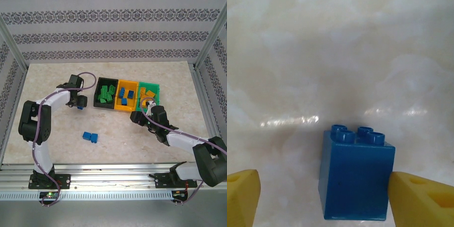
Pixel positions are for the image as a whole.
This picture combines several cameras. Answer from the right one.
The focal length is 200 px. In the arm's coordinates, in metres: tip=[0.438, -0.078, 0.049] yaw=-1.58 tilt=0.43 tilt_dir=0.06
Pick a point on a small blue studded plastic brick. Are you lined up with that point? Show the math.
Small blue studded plastic brick: pixel (357, 176)
Spot straight below the gripper: (324, 177)
Gap right in the picture ≈ 0.017 m
Gap up in the picture ≈ 0.000 m
Picture right, in the arm's axes = (cos(yaw), sin(yaw)) = (cos(-1.58), sin(-1.58)) = (-0.009, -1.000)
Picture up, in the arm's axes = (-sin(yaw), cos(yaw)) = (1.000, -0.009)
Move = gap right · picture right + gap up · picture up = 0.017 · (-0.009, -1.000) + 0.000 · (1.000, -0.009) = (0.000, -0.017) m
Goal = tip + move = (0.438, -0.078) + (0.000, -0.017) = (0.438, -0.095) m
Length of the move = √(0.000² + (-0.017)²) = 0.017 m
Lined up (within 0.02 m)? 0.017 < 0.02, so yes
